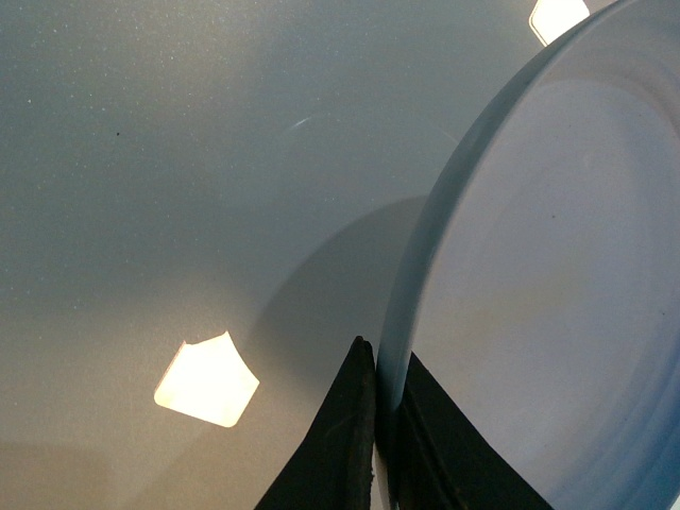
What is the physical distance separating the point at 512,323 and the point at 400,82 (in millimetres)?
101

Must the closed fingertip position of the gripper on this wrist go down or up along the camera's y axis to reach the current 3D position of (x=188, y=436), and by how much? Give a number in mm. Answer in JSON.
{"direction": "down", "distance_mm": 38}

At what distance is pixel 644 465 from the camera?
0.608 ft

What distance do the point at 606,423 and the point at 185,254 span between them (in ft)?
0.607

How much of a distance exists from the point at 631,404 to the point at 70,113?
0.241 meters

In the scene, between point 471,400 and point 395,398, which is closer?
point 395,398

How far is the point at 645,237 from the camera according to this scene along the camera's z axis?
16.4cm

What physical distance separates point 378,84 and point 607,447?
181mm

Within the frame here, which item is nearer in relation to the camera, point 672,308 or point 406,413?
point 406,413

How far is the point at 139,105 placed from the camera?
12.8 centimetres

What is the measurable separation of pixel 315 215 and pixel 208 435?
8.6 centimetres

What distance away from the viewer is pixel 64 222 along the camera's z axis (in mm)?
122

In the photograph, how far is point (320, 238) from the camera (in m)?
0.158

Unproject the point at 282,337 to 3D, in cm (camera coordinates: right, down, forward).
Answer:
(-2.1, 2.8, 15.5)

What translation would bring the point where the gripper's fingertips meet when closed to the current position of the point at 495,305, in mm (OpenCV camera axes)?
(39, -8, 29)

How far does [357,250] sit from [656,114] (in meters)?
0.115

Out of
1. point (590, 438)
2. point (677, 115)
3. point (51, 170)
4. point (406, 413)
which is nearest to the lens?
point (406, 413)

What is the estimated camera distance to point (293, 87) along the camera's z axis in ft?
0.489

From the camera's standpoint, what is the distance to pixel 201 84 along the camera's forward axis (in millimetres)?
135

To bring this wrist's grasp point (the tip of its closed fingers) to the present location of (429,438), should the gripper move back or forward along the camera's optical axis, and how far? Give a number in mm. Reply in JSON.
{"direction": "back", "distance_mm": 32}

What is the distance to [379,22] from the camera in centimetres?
16.2

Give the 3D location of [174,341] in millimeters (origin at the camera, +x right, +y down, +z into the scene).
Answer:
(-54, 27, 139)

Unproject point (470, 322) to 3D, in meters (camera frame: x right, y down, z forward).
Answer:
(0.039, 0.018, 0.127)

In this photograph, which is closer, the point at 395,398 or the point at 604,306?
the point at 395,398

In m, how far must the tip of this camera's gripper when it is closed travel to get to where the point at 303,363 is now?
0.064

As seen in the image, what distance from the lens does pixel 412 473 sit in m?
0.071

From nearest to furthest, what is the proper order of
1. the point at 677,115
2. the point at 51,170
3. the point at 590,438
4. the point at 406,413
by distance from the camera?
the point at 406,413
the point at 51,170
the point at 677,115
the point at 590,438
